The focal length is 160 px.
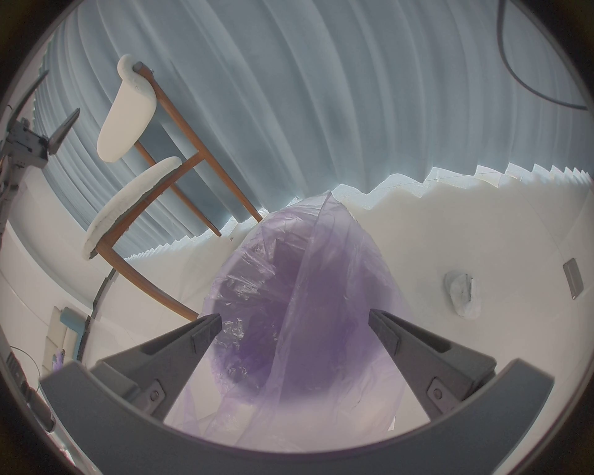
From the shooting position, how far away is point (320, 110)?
41.9 centimetres

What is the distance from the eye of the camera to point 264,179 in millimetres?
583

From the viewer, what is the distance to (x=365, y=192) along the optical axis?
52.7 centimetres

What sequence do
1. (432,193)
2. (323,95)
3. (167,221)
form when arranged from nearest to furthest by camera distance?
1. (323,95)
2. (432,193)
3. (167,221)

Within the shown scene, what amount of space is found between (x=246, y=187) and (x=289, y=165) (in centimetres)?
19.3

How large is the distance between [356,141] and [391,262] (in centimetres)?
34.6

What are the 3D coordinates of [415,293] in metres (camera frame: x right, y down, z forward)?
(0.269, 0.125, 0.301)

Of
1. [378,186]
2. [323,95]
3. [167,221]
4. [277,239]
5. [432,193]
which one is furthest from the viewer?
[167,221]

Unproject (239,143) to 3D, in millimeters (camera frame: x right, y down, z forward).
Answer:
(-188, -315, 473)

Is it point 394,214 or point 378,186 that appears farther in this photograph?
point 378,186

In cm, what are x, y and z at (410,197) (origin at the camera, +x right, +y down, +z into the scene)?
(40.1, -14.2, 48.1)

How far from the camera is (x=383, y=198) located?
0.53m

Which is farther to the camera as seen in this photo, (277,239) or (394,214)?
(394,214)

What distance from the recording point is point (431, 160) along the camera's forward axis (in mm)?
429

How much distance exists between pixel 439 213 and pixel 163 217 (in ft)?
4.42

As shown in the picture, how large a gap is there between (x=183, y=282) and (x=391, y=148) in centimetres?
110.2

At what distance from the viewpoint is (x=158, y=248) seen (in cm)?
124.1

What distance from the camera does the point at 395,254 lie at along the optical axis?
1.270ft

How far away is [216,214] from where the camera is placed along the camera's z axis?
78.0 centimetres

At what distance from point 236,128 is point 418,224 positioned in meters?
0.64

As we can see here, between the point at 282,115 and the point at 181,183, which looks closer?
the point at 282,115

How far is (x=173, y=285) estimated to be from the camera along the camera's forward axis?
0.75 metres

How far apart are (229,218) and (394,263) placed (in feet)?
2.56
